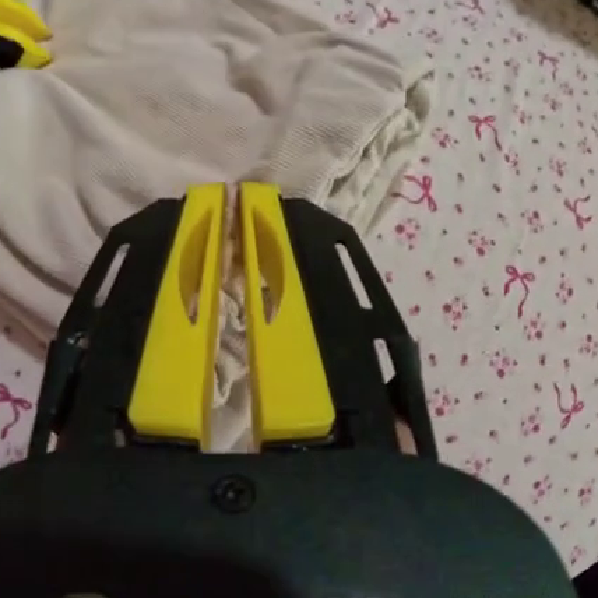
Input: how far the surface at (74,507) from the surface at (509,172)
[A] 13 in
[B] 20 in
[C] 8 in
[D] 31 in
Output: A
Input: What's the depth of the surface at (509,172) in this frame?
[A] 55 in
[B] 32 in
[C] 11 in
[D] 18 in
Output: C
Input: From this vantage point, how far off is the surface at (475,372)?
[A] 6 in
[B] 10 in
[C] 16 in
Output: B
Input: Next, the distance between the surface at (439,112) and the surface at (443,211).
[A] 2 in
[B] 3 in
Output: B
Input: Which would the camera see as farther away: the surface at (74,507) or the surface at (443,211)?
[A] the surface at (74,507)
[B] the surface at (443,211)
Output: B
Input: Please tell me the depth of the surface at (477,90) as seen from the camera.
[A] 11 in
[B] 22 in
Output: A
